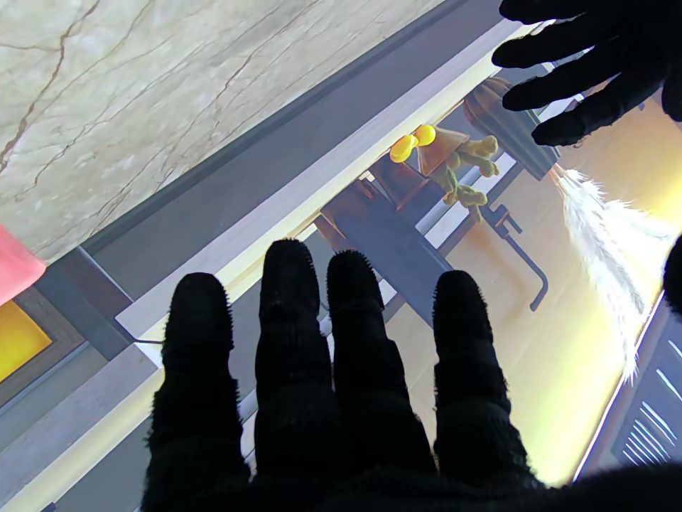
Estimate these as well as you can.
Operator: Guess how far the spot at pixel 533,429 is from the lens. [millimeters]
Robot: about 509 mm
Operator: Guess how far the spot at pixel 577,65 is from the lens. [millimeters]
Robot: about 251 mm
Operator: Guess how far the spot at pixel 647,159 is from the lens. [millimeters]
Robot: about 721 mm
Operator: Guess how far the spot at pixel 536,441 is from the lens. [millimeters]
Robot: about 506 mm
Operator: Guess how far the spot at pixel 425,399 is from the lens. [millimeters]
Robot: about 479 mm
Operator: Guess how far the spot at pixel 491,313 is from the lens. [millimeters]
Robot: about 537 mm
